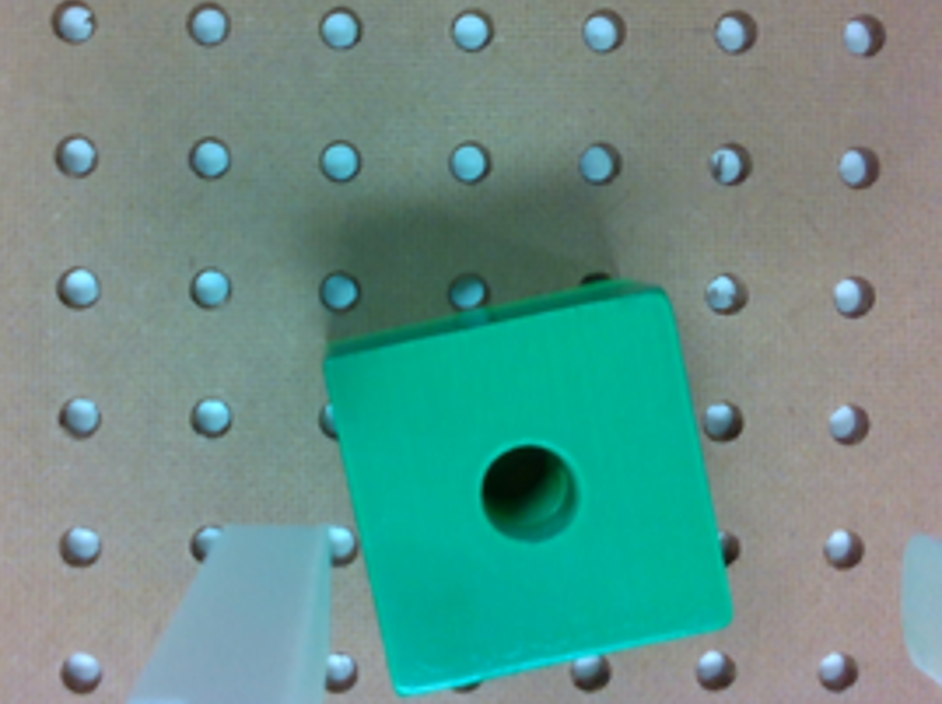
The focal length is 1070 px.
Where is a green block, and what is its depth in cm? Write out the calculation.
Location: (520, 439)
Endpoints: (357, 522), (699, 447)
Apparent span = √((699 − 357)² + (522 − 447)²) = 350 px
Physical span ≈ 5.9 cm
Depth = focal length × physical span ÷ apparent span = 1070 × 5.9 ÷ 350 = 18.0 cm
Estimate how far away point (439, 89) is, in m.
0.208
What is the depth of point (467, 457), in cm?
18.1
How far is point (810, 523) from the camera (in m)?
0.217
